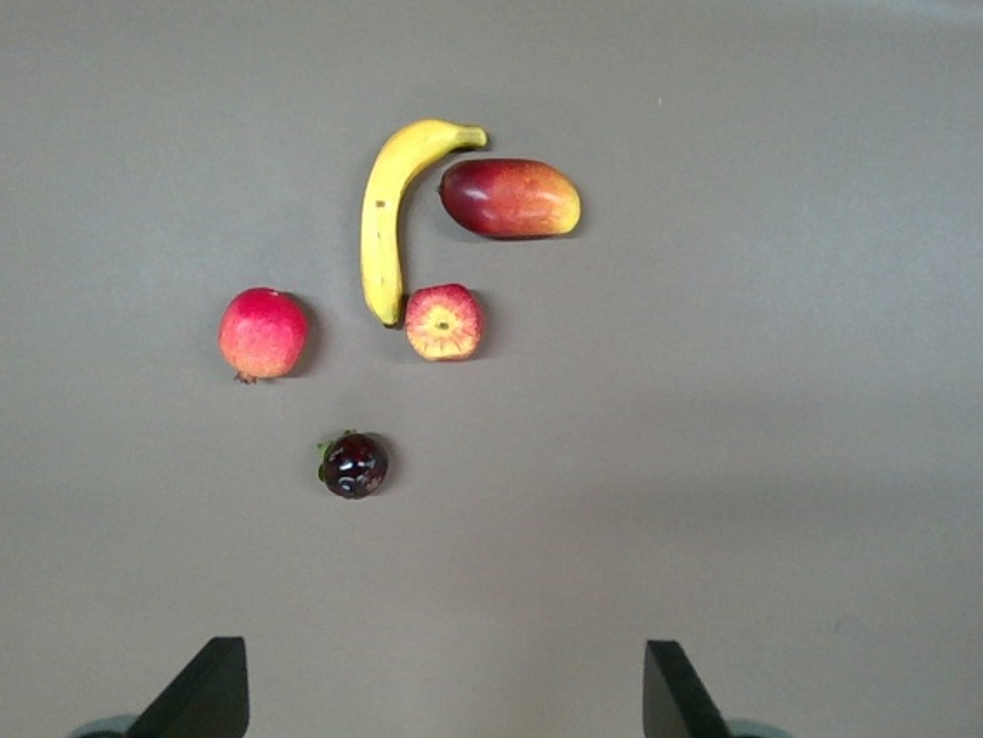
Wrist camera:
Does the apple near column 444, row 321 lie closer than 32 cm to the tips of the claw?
No
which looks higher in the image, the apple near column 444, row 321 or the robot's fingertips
The apple near column 444, row 321
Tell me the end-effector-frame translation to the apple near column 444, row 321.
Left 2.7 cm, then up 10.9 cm, then forward 41.6 cm
